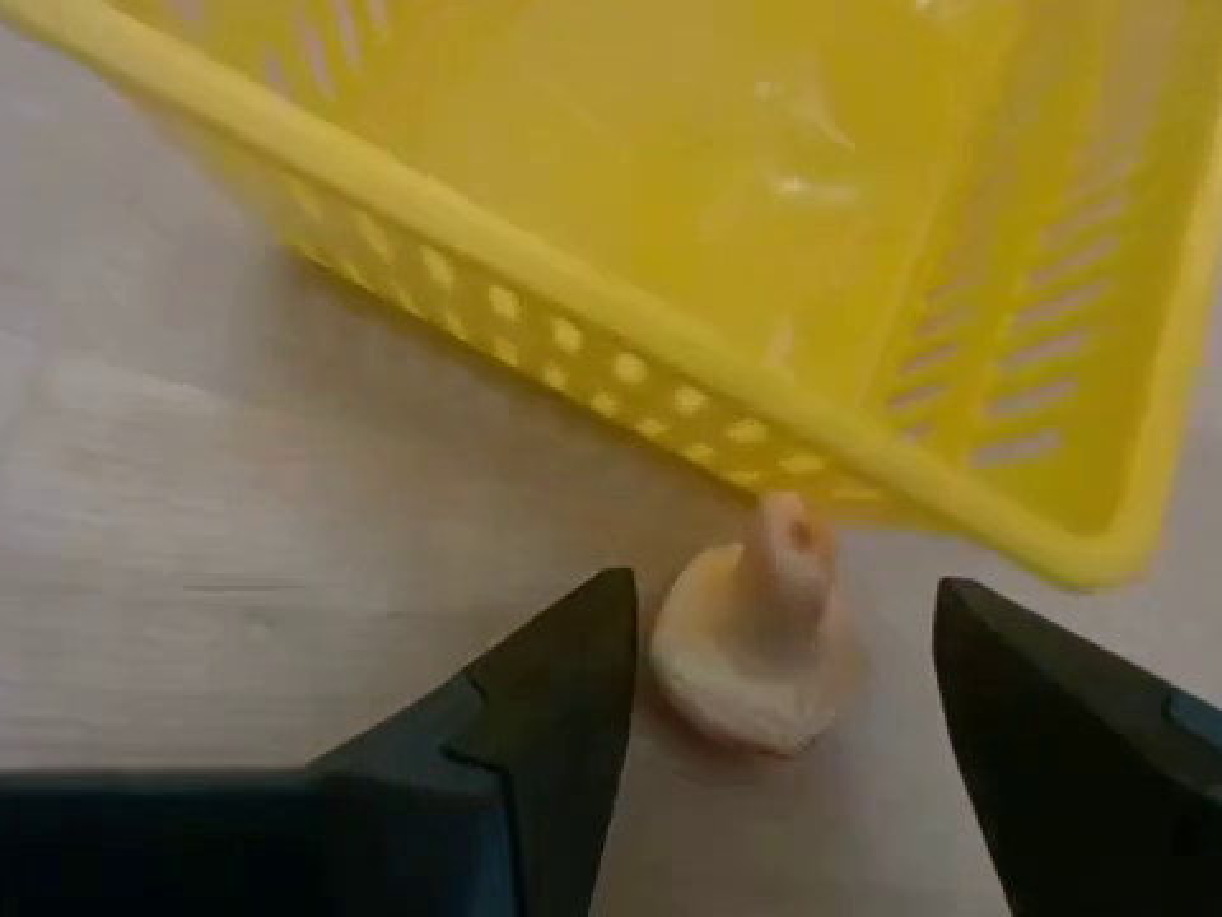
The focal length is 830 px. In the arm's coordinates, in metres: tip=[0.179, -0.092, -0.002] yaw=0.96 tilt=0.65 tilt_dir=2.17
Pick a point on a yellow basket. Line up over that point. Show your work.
Yellow basket: pixel (739, 179)
Where the gripper would land: (796, 606)
Offset right in the picture ~ -0.003 m
Offset up in the picture ~ 0.072 m
Picture right, in the arm's axes = (cos(yaw), sin(yaw)) = (cos(0.96), sin(0.96)) = (0.574, 0.819)
Picture up, in the arm's axes = (-sin(yaw), cos(yaw)) = (-0.819, 0.574)
Move = offset right * picture right + offset up * picture up = -0.003 * (0.574, 0.819) + 0.072 * (-0.819, 0.574) = (-0.061, 0.039) m
Goal = tip + move = (0.179, -0.092) + (-0.061, 0.039) = (0.118, -0.053) m
Length of the move = sqrt((-0.061)**2 + 0.039**2) = 0.072 m
Lined up already (within 0.02 m)? 0.072 >= 0.02, so no
